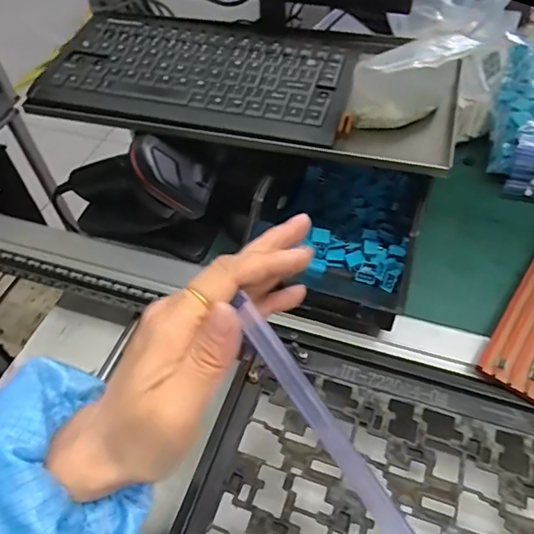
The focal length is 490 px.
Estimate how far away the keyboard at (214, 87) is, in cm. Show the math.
Endpoints: (55, 58), (347, 100)
Physical size ~ 28.8 cm
Size in the image = sqrt((347 - 55)**2 + (100 - 58)**2) = 295 px
Distance from the camera = focal length * physical size / size in the image = 490 * 28.8 / 295 = 47.8 cm
